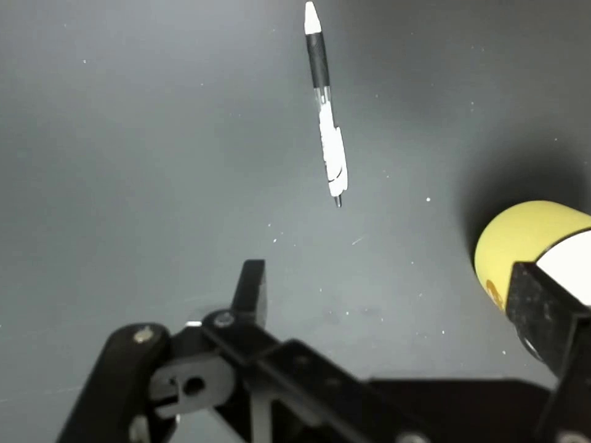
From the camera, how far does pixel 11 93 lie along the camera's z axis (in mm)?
322

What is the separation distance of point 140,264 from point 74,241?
2.07 inches

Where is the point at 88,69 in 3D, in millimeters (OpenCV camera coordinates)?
(-143, -105, 316)

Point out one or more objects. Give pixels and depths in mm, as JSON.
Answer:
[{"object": "pen", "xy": [333, 147], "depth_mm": 327}, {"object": "mug", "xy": [515, 240], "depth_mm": 294}]

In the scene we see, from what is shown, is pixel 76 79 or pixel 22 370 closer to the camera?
pixel 76 79

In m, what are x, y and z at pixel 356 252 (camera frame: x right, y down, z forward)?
(0.048, 0.025, 0.355)

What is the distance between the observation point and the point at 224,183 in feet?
1.11

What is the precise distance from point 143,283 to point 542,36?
1.132 ft

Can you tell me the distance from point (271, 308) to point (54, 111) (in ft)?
0.71

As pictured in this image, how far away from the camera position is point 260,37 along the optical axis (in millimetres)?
309

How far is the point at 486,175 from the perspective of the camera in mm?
335

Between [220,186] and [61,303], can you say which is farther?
[61,303]

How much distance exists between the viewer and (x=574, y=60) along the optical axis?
311 mm

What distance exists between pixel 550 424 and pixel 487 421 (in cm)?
1.3

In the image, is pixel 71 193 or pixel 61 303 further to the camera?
pixel 61 303

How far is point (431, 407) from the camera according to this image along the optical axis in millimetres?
86

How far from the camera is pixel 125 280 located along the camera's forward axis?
1.192 ft

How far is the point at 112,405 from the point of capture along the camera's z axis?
0.09 metres
